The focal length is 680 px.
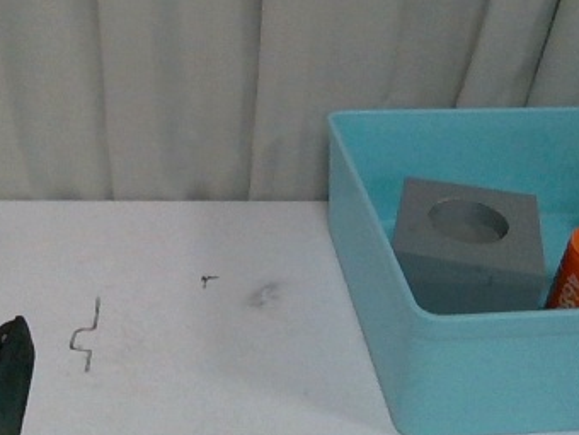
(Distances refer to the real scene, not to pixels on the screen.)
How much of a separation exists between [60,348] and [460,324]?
26.2 centimetres

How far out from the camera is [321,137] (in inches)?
22.48

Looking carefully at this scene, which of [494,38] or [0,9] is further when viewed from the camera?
[494,38]

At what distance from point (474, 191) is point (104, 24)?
291mm

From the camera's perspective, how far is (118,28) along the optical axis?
1.607 ft

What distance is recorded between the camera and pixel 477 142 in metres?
0.56

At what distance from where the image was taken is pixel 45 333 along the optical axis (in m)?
0.46

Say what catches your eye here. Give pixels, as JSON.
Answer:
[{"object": "blue box", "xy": [491, 364]}]

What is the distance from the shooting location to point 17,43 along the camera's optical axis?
1.624 feet

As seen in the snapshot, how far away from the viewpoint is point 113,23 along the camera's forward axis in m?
0.49

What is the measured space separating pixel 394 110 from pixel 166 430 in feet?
0.96

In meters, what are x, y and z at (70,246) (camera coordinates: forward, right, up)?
(0.542, -0.178, -0.024)

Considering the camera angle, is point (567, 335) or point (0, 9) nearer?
point (567, 335)

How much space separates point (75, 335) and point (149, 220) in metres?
0.14

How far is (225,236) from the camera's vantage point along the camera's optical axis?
0.56 metres

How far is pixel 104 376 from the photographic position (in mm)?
433

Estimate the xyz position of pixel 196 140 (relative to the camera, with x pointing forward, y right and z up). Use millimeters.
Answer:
(570, -79, 65)

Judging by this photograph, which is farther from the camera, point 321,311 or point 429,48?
point 429,48
